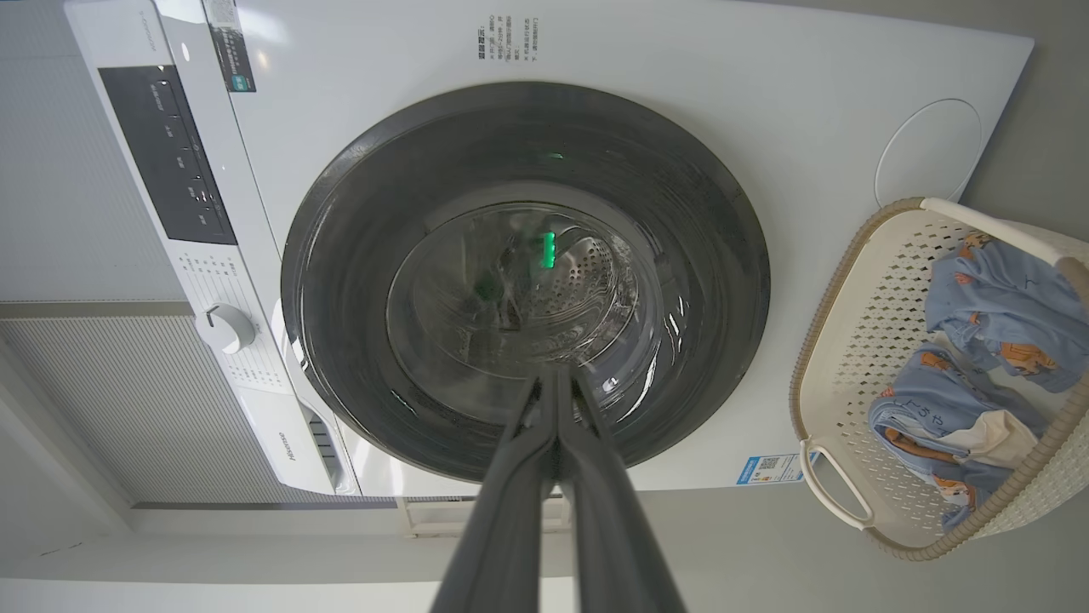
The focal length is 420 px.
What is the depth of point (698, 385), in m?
0.46
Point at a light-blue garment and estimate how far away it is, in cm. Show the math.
Position in the image: (932, 405)
Edge pixels: (914, 473), (988, 379)
Apparent size = sqrt((988 - 914)^2 + (473 - 379)^2) = 120 px
Real size: about 10.5 cm
Depth = focal length * real size / apparent size = 420 * 10.5 / 120 = 36.8 cm
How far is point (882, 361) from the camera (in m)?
0.46
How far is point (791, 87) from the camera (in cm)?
33.2
